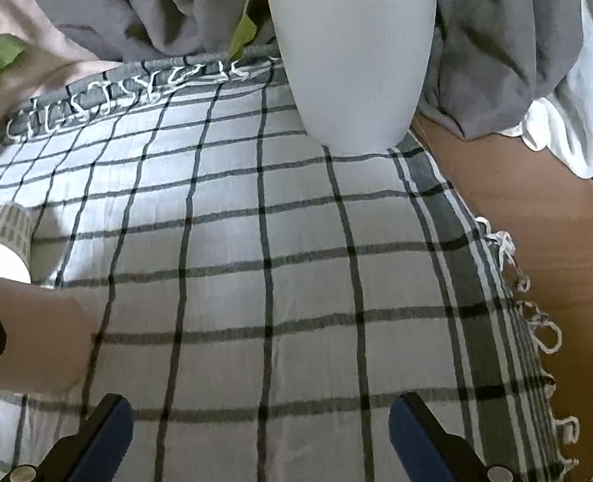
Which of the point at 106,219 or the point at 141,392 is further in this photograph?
the point at 106,219

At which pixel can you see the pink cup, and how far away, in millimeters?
[13,332], 151 millimeters

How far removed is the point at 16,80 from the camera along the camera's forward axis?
1.350 feet

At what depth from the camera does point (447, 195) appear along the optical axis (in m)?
0.282

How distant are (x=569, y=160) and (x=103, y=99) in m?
0.575

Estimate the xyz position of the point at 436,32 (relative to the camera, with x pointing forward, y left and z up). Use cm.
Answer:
(35.1, -15.7, 23.4)

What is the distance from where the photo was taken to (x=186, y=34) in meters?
0.421

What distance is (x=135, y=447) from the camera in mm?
178

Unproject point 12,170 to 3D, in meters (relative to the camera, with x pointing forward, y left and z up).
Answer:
(0.403, 0.379, 0.113)

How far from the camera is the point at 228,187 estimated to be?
0.314 meters

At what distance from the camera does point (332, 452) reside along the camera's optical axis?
174 millimetres

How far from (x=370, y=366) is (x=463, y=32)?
0.335m

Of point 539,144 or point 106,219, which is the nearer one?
point 106,219

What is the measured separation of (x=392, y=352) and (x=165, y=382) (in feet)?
0.450

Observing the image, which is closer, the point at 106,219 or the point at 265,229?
the point at 265,229

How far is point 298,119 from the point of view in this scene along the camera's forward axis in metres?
0.383

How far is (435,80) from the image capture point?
1.240 feet

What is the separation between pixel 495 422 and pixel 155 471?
195mm
